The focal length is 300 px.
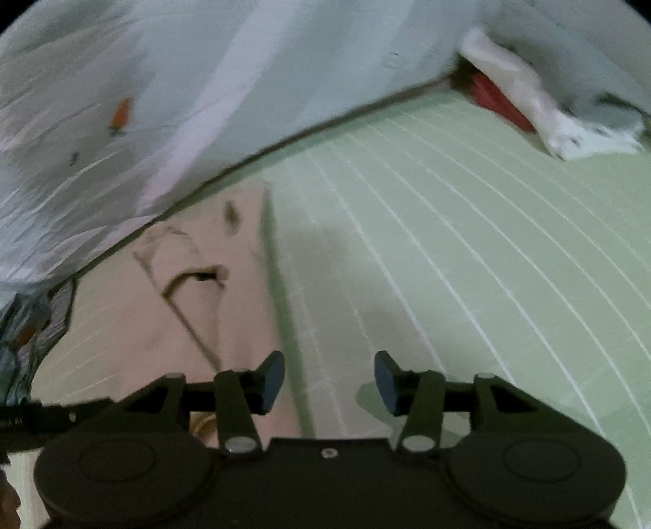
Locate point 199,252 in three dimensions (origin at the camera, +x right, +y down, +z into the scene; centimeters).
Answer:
(-16.7, -3.6, 35.2)

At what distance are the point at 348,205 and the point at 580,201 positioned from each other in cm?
26.2

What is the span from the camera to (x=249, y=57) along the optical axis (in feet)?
1.095

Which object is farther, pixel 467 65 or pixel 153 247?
pixel 467 65

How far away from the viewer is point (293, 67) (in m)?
0.361

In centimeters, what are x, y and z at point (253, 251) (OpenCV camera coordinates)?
(-8.5, -3.1, 31.3)

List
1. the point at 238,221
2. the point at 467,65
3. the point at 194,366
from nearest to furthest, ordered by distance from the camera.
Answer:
the point at 194,366, the point at 238,221, the point at 467,65

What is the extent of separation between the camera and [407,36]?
0.354 meters

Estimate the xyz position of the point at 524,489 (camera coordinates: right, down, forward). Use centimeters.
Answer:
(3.4, 3.7, 3.6)

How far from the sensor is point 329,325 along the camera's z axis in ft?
0.772

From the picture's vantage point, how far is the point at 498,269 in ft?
0.717

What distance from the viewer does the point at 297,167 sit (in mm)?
428

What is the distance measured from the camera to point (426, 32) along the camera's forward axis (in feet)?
1.158

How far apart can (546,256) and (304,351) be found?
21.6cm

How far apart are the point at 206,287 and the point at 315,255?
0.109m

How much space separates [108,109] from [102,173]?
0.117 metres

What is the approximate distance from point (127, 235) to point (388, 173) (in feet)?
1.575

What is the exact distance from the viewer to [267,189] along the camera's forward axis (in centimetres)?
40.8

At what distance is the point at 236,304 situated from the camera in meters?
0.256

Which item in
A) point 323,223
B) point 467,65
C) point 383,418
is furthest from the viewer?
point 467,65

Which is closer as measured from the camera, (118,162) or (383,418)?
(383,418)

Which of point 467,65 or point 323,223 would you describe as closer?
point 323,223

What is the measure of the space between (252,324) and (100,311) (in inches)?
12.63
